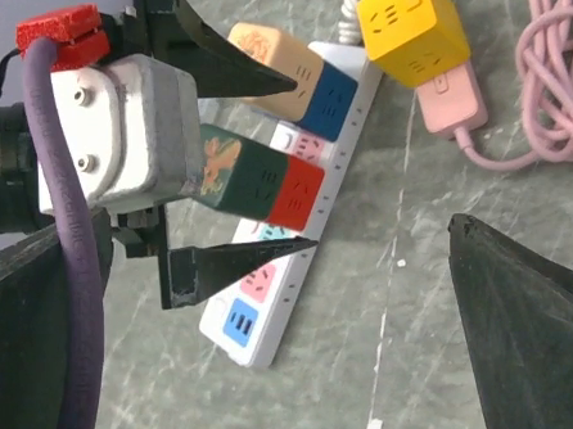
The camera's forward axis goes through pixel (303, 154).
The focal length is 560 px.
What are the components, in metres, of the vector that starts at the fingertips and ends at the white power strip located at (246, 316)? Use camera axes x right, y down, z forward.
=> (-0.045, 0.127, 0.349)
